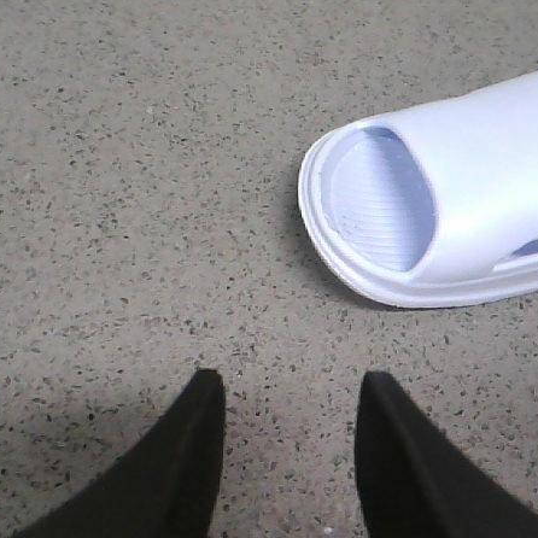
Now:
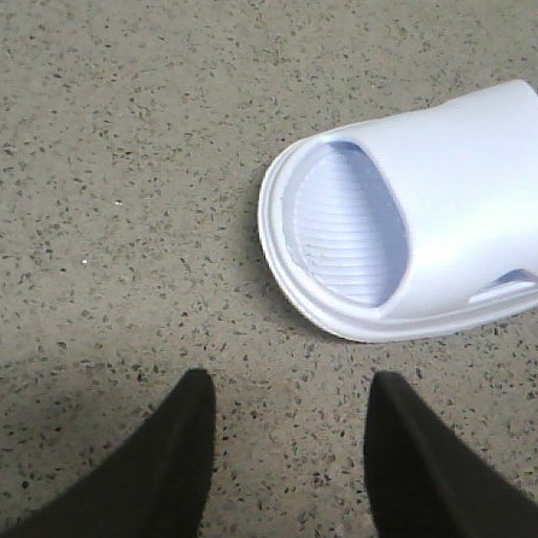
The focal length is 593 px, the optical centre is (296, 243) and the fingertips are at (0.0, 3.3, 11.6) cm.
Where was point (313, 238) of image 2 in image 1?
[348, 211]
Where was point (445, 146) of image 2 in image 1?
[472, 127]
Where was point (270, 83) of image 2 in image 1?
[310, 81]
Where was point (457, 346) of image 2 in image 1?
[483, 317]
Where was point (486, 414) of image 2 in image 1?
[511, 379]
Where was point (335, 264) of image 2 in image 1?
[368, 235]
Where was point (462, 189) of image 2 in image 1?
[487, 166]
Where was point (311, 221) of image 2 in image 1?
[346, 197]
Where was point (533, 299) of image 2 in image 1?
out of view
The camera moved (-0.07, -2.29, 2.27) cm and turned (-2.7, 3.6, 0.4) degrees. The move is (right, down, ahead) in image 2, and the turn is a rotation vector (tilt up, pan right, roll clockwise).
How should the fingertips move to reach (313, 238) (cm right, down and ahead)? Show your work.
Match in image 1: (348, 211)
Lens distortion: small
Corrected for the turn = (348, 211) rotated by (2.7, -3.6, -0.4) degrees = (310, 183)
Shift in y = 183 - 238 = -55 px
Pixels from centre = 183 - 243 = -60 px
Depth = (focal length × move down - pixels from centre × move ahead) / shift = (593 × (-2.29) - (-60) × 2.27) / (-55) = (-1357.97 - (-136.2)) / (-55) = -1221.77 / (-55) = 22.2 cm
Right of the camera = (x - centre x) × depth / focal length = (313 - 296) × 22.2 / 593 = 0.6 cm
Down from the camera = (y - centre y) × depth / focal length = (238 - 243) × 22.2 / 593 = -0.2 cm
From the fingertips = (right, down, depth) - fingertips = (0.6, -0.2, 22.2) - (0.0, 3.3, 11.6) = (0.6, -3.5, 10.6) cm
Between the fingers? no
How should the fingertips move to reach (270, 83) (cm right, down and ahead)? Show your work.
Match in image 1: (310, 81)
Lens distortion: small
Corrected for the turn = (310, 81) rotated by (2.7, -3.6, -0.4) degrees = (271, 50)
Shift in y = 50 - 83 = -33 px
Pixels from centre = 50 - 243 = -193 px
Depth = (focal length × move down - pixels from centre × move ahead) / shift = (593 × (-2.29) - (-193) × 2.27) / (-33) = (-1357.97 - (-438.11)) / (-33) = -919.86 / (-33) = 27.9 cm
Right of the camera = (x - centre x) × depth / focal length = (270 - 296) × 27.9 / 593 = -1.2 cm
Down from the camera = (y - centre y) × depth / focal length = (83 - 243) × 27.9 / 593 = -7.5 cm
From the fingertips = (right, down, depth) - fingertips = (-1.2, -7.5, 27.9) - (0.0, 3.3, 11.6) = (-1.2, -10.8, 16.3) cm
Between the fingers? no
